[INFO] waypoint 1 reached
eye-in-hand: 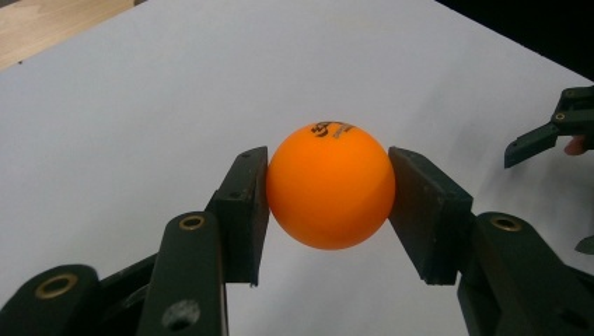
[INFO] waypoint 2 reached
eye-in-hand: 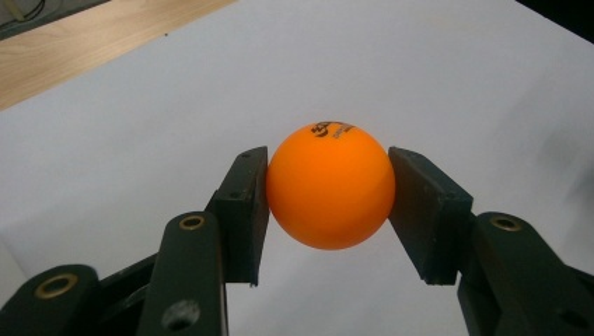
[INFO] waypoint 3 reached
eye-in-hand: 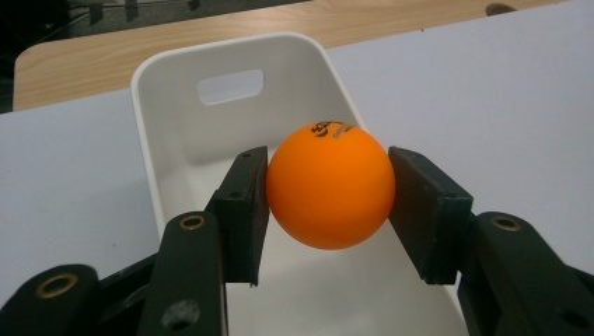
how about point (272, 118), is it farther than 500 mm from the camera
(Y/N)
N

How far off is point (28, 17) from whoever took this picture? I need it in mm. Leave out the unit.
1288

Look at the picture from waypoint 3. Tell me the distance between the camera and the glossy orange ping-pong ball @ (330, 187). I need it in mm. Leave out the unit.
86

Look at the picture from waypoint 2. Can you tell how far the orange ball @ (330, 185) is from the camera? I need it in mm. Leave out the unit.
85

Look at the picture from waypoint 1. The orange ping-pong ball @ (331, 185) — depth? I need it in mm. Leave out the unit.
85

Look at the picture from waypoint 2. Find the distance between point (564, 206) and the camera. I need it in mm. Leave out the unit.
261

